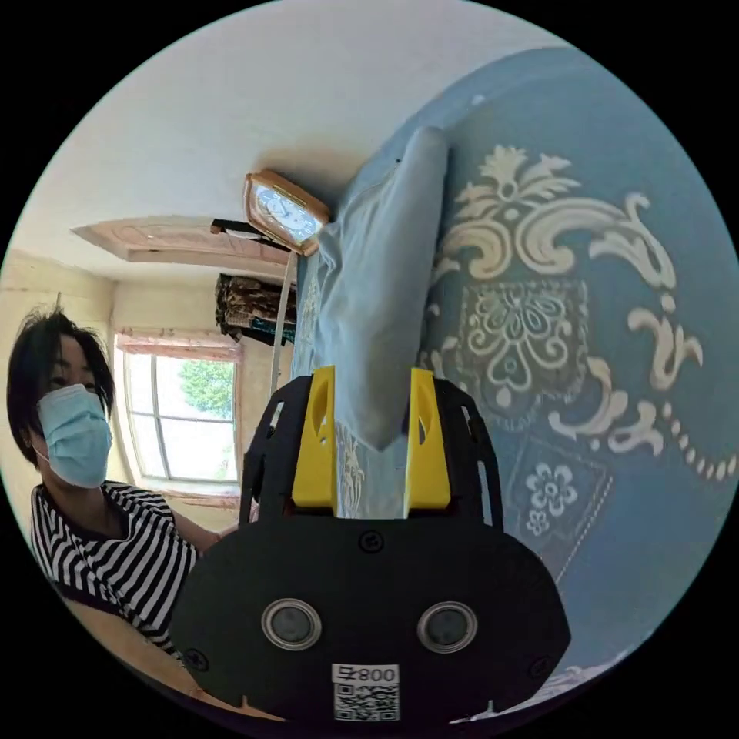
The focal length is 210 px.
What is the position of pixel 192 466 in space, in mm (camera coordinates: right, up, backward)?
(-3470, -1734, -3024)

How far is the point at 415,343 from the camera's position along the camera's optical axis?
0.231 metres

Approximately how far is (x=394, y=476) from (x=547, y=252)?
0.299 metres

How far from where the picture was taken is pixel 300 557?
40mm

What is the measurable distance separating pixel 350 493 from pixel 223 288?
267.3 centimetres

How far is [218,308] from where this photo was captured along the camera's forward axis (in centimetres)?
209.5

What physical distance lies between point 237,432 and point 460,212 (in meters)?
3.983

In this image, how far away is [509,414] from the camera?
14.8 centimetres

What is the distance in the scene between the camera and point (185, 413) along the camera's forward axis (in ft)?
9.319

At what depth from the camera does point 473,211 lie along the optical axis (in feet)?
0.554

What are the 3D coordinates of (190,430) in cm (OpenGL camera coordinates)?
(-326.6, -98.5, -292.6)

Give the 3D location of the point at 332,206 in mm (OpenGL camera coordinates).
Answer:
(-171, 677, -704)

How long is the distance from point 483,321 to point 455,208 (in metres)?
0.142

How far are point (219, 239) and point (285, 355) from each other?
2.033 m

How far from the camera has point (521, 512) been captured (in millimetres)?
121

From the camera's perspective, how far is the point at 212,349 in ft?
8.897

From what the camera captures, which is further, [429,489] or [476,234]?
[476,234]

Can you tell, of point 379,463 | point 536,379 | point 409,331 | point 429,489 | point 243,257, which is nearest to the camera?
point 429,489

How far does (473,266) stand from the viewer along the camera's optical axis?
18.4 cm

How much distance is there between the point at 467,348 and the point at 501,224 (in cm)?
12.1

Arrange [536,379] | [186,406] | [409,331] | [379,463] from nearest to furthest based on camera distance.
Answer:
[536,379], [409,331], [379,463], [186,406]

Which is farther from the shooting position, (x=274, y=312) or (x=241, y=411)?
(x=241, y=411)

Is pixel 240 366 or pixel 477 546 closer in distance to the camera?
pixel 477 546
